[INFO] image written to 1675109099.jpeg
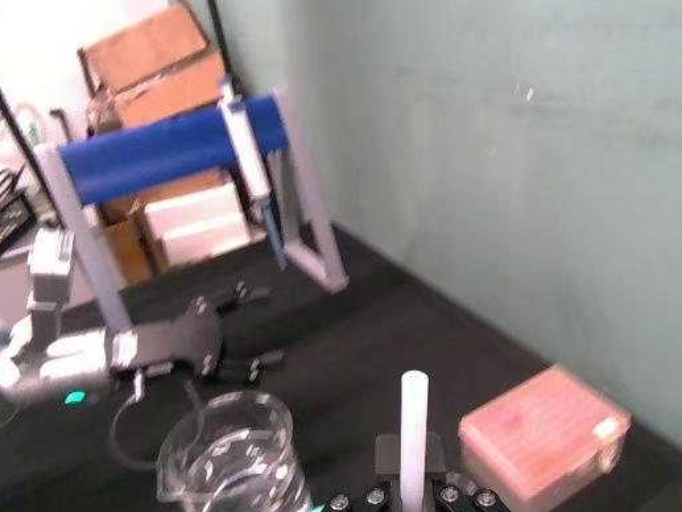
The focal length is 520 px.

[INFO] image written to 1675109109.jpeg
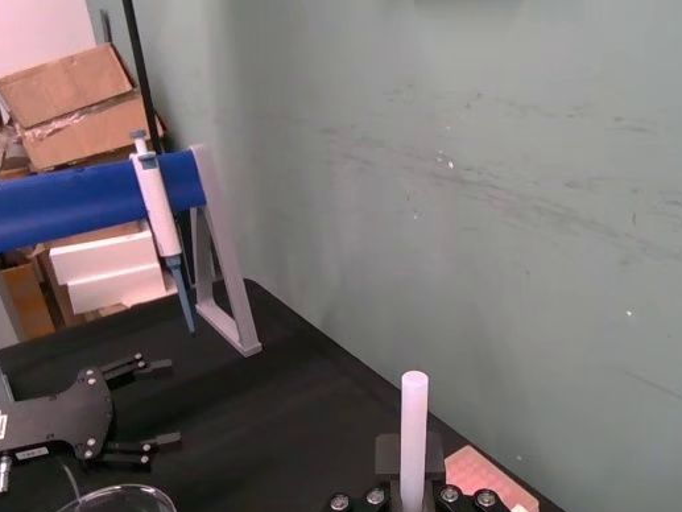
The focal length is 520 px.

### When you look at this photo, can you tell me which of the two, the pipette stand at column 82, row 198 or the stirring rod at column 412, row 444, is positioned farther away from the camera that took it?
The pipette stand.

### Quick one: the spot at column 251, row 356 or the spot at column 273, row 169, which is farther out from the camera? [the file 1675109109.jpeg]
The spot at column 273, row 169.

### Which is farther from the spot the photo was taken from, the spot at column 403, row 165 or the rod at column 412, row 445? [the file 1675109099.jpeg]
The spot at column 403, row 165.

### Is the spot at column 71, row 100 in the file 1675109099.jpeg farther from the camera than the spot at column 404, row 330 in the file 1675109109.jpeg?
Yes.

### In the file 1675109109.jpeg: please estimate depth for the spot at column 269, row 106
About 1259 millimeters.

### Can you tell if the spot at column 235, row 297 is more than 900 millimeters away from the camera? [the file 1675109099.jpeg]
No.

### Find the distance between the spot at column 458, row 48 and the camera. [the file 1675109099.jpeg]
About 889 millimeters.

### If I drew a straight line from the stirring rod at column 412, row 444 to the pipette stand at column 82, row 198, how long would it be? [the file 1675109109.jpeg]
About 546 millimeters.

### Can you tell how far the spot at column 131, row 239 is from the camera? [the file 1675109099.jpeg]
About 2227 millimeters.

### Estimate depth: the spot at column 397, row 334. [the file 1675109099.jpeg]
About 635 millimeters.

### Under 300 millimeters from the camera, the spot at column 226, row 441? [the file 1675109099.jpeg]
No.

